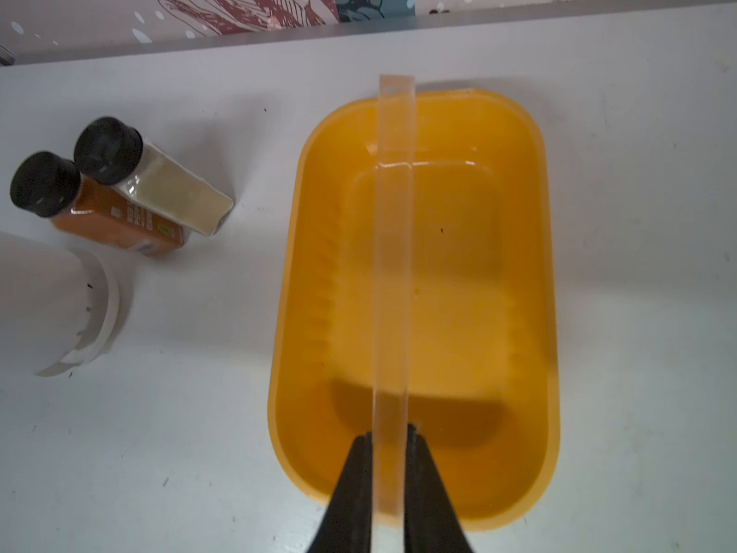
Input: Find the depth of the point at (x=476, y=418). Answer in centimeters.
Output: 21.9cm.
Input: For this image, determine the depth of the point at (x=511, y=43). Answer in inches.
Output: 10.8in.
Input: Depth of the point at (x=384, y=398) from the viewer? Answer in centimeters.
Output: 8.5cm.
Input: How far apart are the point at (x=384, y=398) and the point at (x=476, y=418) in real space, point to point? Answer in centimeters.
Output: 16.5cm.
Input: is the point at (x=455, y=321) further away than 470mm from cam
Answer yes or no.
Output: No.
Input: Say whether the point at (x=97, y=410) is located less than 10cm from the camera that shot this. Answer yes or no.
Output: No.
